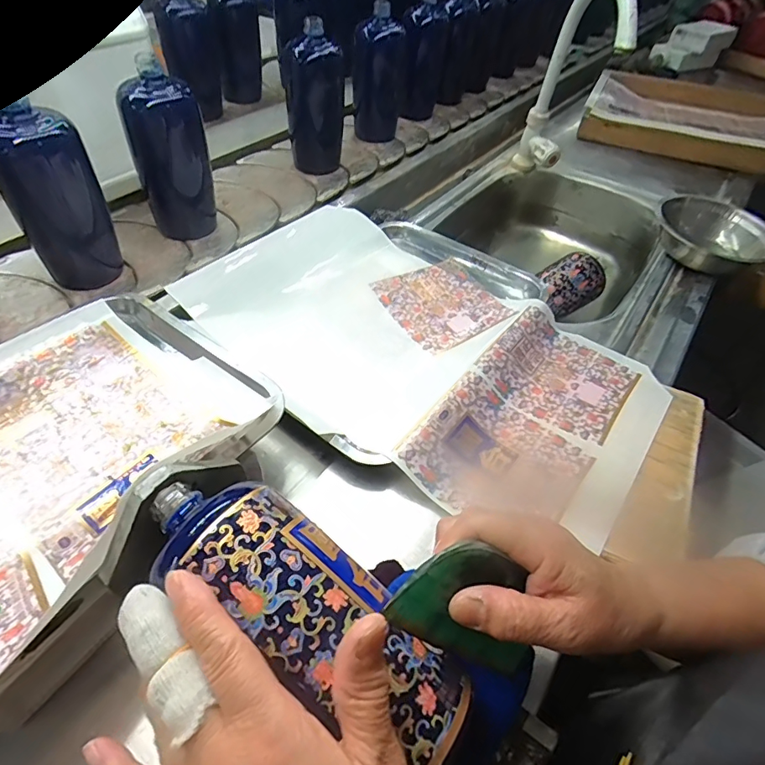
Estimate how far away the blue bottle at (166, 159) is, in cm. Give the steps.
Edges: (138, 53), (195, 241)
Physical size ≈ 23.3 cm
Apparent size = √((195 - 138)² + (241 - 53)²) = 196 px
Focal length ≈ 470 px
Depth = focal length · physical size / apparent size = 470 · 23.3 / 196 = 55.9 cm
